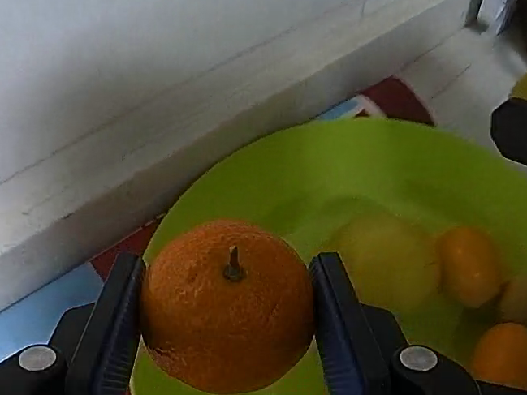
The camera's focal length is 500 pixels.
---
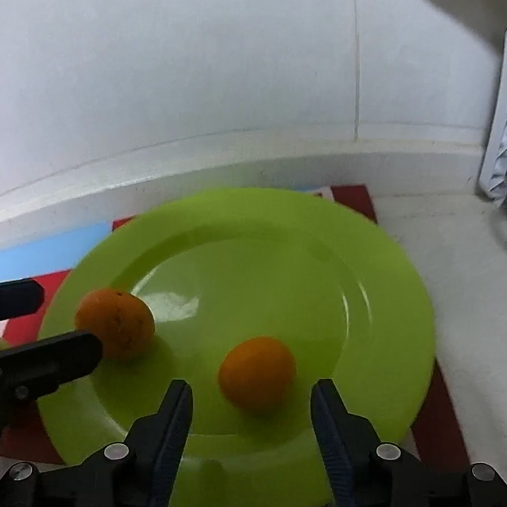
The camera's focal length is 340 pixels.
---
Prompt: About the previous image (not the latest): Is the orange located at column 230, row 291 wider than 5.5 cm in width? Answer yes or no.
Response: no

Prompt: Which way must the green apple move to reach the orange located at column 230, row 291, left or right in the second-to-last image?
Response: left

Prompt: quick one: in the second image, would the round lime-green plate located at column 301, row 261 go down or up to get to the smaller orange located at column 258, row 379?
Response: down

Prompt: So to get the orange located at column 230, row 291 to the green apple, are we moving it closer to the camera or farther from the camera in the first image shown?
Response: farther

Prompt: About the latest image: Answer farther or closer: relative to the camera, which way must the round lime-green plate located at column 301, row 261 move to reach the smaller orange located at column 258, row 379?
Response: closer

